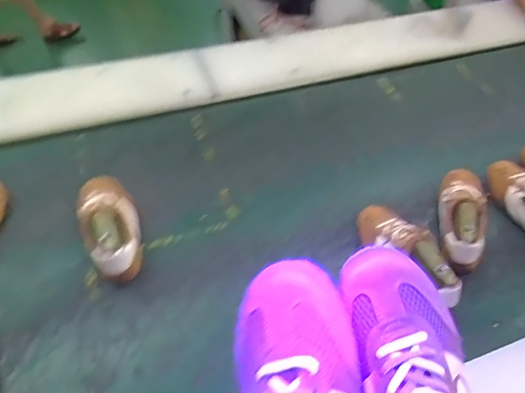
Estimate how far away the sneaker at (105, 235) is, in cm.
81.6
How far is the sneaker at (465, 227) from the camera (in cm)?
88.9
